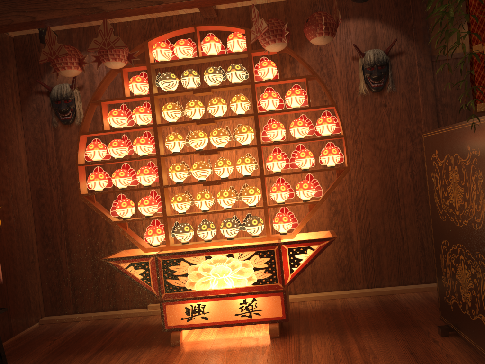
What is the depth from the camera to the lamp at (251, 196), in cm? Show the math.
Edge pixels: (240, 189), (259, 200)
Physical size across the view ≈ 15.7 cm
Apparent size = √((259 − 240)² + (200 − 189)²) = 22 px
Focal length ≈ 420 px
Depth = focal length × physical size ÷ apparent size = 420 × 15.7 ÷ 22 = 299.7 cm
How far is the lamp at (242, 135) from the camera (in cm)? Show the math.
Edge pixels: (232, 134), (254, 134)
Physical size across the view ≈ 16.1 cm
Apparent size = 254 − 232 = 22 px
Depth = focal length × physical size ÷ apparent size = 420 × 16.1 ÷ 22 = 307.4 cm
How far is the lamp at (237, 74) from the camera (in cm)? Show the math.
Edge pixels: (226, 74), (249, 74)
Physical size across the view ≈ 16.3 cm
Apparent size = 249 − 226 = 23 px
Depth = focal length × physical size ÷ apparent size = 420 × 16.3 ÷ 23 = 297.7 cm
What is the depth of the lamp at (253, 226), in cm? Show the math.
Edge pixels: (244, 218), (262, 231)
Physical size across the view ≈ 16.0 cm
Apparent size = √((262 − 244)² + (231 − 218)²) = 22 px
Depth = focal length × physical size ÷ apparent size = 420 × 16.0 ÷ 22 = 305.5 cm
